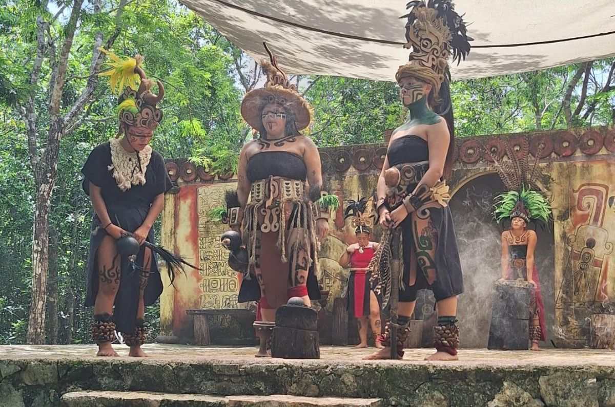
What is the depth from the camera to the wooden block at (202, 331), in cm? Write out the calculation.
Edges: (200, 314), (202, 345)
Physical span across the line of sight: about 38.8 cm
Span in the image = sqrt((202 - 200)^2 + (345 - 314)^2) = 31 px
Focal length: about 860 px
Distance = focal length * physical span / span in the image = 860 * 38.8 / 31 = 1076.4 cm
